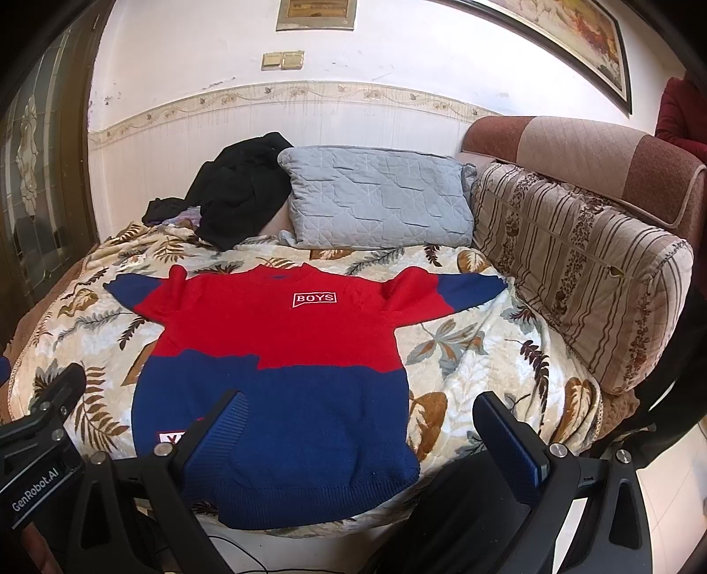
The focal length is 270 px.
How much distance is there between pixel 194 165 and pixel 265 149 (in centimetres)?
40.6

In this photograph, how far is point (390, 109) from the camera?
89.7 cm

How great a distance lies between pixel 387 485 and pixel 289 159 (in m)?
0.850

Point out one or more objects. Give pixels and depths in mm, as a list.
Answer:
- leaf-patterned bedspread (468, 353): 426 mm
- grey quilted pillow (380, 199): 743 mm

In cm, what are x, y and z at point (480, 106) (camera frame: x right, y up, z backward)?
(54.8, 92.5, -87.8)

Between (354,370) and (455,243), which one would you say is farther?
(455,243)

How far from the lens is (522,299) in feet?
2.029

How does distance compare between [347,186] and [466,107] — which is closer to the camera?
[347,186]

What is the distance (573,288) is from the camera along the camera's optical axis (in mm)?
465

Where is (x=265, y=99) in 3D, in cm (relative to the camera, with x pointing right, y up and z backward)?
(-38.5, 87.6, -82.0)

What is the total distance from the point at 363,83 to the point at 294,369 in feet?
3.669

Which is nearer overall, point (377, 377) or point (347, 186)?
point (377, 377)

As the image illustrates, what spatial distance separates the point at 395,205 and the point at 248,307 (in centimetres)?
50.8

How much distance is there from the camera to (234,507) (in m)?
0.222

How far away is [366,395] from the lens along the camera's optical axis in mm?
338

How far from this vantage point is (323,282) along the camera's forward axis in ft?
1.941

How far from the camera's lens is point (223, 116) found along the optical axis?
83.0 centimetres

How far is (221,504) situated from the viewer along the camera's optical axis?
0.220m
